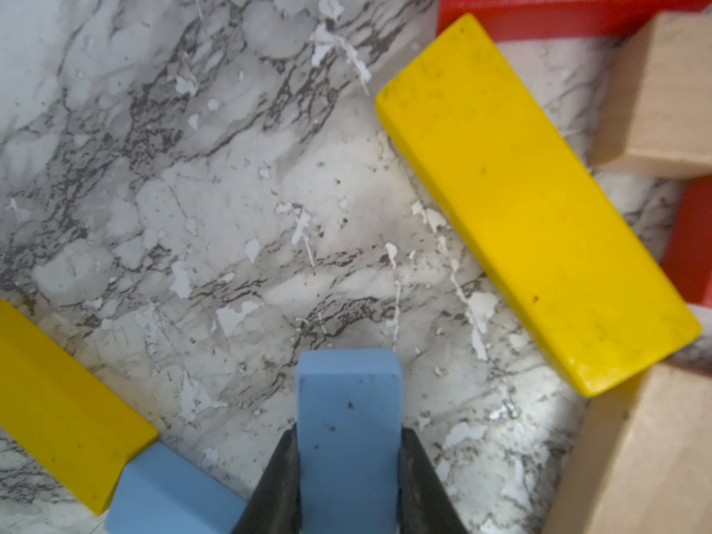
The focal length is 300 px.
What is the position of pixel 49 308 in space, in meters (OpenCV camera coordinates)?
(-0.132, 0.017, 0.121)

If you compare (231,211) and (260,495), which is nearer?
(260,495)

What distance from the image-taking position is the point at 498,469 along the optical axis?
98 millimetres

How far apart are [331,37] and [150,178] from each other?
0.266 ft

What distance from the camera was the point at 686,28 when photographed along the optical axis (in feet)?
0.24

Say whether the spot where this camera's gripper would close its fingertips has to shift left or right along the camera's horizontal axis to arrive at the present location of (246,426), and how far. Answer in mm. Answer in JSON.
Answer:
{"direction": "left", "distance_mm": 37}

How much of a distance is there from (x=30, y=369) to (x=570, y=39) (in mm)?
209

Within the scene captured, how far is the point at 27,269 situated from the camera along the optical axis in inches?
4.80

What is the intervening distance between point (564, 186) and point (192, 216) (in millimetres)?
118

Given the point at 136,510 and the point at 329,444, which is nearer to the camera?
the point at 329,444

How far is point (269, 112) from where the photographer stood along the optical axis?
0.10 m

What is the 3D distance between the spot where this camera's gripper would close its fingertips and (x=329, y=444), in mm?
17

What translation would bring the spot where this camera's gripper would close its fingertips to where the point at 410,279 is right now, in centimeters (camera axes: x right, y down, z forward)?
(2.2, -4.8, 0.4)

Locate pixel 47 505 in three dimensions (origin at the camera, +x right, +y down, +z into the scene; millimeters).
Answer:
(-144, 104, 129)

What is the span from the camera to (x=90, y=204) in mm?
115

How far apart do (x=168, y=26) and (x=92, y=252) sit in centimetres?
8.6

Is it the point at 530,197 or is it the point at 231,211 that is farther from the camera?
the point at 231,211

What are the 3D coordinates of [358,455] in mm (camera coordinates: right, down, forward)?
(0, 48, 80)

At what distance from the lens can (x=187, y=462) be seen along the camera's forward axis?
0.11 metres

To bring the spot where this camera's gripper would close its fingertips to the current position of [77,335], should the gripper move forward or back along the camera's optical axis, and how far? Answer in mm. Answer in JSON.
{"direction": "forward", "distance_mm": 26}

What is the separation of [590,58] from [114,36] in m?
0.16

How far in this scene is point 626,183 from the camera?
8.8 cm

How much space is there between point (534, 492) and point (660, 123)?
0.335ft

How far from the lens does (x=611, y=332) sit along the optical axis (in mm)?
79

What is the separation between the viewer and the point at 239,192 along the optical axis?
10.5 cm
